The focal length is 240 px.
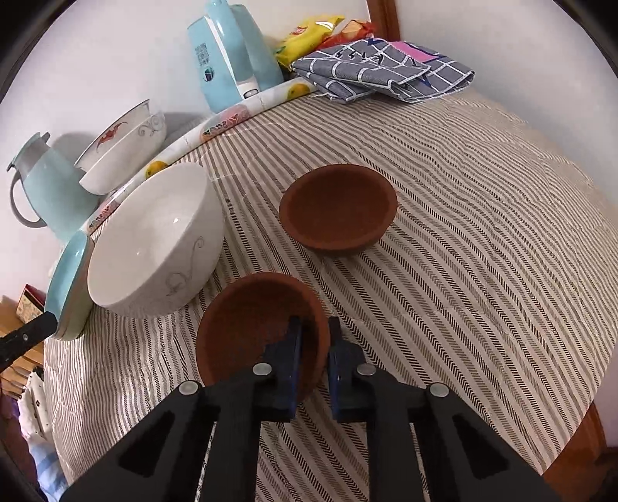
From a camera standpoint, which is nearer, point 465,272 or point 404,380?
point 404,380

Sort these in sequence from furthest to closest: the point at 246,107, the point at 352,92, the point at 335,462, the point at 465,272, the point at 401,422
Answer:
1. the point at 246,107
2. the point at 352,92
3. the point at 465,272
4. the point at 335,462
5. the point at 401,422

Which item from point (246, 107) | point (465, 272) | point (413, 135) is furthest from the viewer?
point (246, 107)

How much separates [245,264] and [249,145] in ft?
0.569

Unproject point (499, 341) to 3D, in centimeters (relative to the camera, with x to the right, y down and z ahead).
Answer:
(11.0, 4.6, 10.3)

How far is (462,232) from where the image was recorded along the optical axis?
0.468ft

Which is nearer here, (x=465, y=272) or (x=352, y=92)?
(x=465, y=272)

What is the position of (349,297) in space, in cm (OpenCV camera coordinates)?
(2.1, 2.0, 13.8)

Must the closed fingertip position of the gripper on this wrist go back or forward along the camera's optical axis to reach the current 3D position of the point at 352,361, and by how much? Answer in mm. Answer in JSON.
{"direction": "back", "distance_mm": 43}

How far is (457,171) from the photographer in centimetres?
17.4

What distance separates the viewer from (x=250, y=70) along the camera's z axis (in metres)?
0.259

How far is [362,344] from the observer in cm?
12.2

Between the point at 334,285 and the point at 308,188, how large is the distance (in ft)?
0.224

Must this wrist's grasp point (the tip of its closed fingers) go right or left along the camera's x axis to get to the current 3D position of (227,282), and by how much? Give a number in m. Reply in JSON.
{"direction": "left", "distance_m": 0.063}

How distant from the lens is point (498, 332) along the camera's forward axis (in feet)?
0.347

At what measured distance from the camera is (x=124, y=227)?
157 mm

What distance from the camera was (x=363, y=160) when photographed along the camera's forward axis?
0.657 feet

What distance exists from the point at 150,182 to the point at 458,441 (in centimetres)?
24.7

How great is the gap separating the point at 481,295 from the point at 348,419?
111 millimetres

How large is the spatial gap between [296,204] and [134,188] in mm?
299

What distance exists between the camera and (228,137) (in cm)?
28.7

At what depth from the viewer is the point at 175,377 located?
0.430 ft

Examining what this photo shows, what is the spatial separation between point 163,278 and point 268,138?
0.222m

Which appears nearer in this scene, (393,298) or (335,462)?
(335,462)

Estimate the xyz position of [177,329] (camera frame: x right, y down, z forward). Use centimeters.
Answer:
(-10.1, 4.9, 15.0)

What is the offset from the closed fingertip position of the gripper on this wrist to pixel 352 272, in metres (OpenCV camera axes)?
(0.023, -0.030, 0.017)

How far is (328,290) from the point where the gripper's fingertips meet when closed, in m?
0.025
